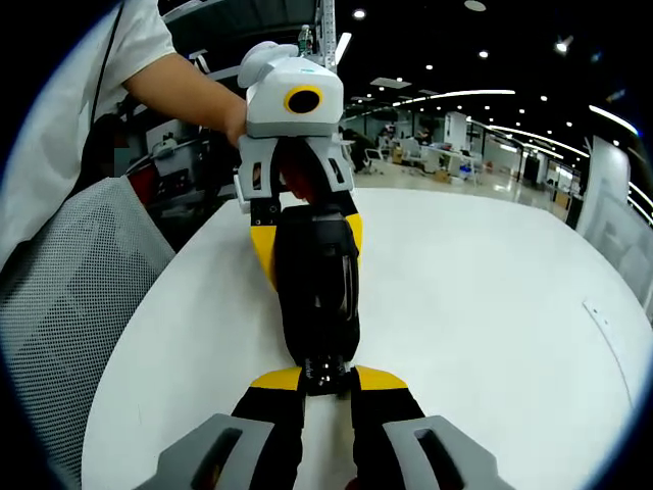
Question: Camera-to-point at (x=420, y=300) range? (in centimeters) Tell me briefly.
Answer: Somewhere near 17.3 cm.

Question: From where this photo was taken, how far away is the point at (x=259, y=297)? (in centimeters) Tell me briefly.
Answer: Approximately 18.5 cm.

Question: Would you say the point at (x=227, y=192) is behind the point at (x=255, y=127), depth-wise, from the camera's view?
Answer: Yes.

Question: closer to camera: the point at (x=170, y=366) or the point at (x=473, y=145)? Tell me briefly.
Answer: Going with the point at (x=170, y=366).

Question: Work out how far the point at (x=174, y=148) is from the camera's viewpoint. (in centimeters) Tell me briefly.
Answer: About 91.7 cm from the camera.

